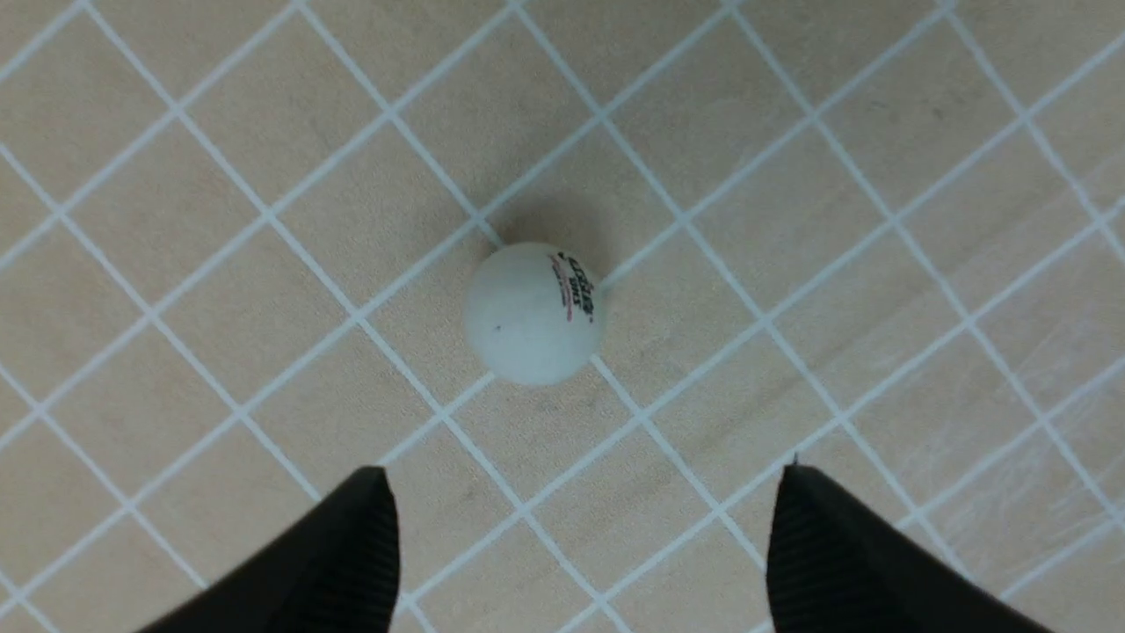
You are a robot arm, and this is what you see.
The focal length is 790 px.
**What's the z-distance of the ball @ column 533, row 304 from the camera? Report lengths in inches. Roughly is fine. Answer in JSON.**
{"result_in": 8}

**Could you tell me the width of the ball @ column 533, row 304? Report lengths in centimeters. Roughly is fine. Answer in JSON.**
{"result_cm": 4}

